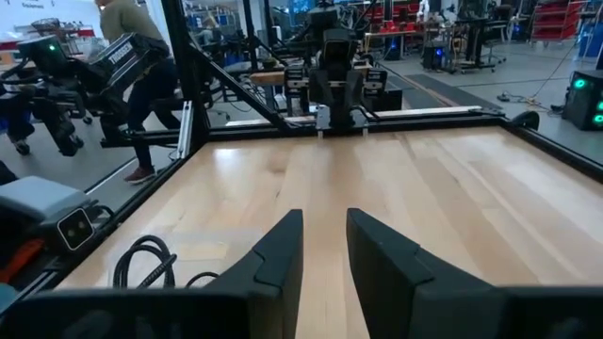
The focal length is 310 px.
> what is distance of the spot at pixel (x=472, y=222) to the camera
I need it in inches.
Around 14.8 inches.
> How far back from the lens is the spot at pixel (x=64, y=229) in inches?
Around 14.4 inches.
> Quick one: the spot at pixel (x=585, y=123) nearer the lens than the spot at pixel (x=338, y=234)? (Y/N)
N.
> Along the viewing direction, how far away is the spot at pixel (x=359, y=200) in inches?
Around 17.8 inches.
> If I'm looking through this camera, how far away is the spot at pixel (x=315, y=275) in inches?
Around 12.4 inches.
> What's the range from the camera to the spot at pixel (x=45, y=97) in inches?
Around 25.1 inches.
